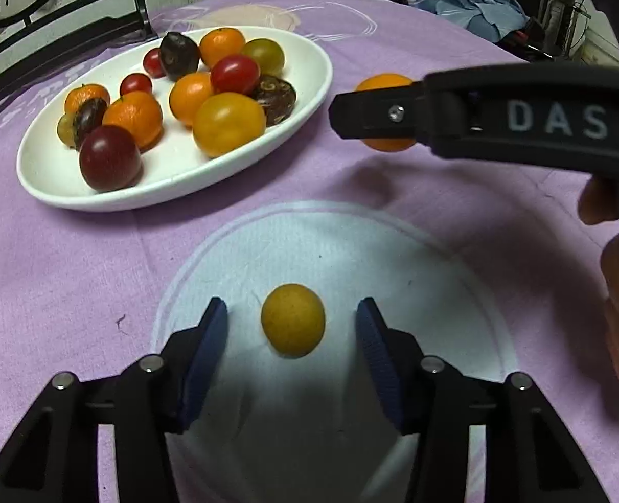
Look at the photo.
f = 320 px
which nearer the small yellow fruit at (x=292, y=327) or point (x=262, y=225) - the small yellow fruit at (x=292, y=327)
